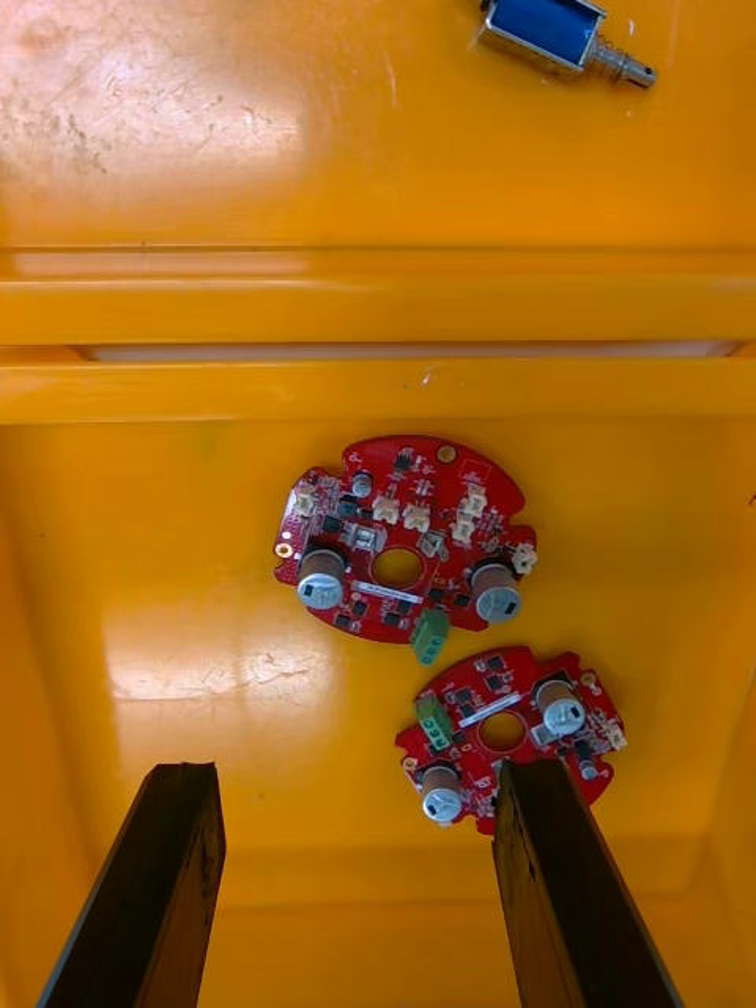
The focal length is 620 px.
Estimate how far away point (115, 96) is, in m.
0.179
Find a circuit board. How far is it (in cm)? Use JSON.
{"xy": [463, 698], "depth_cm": 25.7}
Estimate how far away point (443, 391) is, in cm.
14.9
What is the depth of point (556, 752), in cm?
26.2
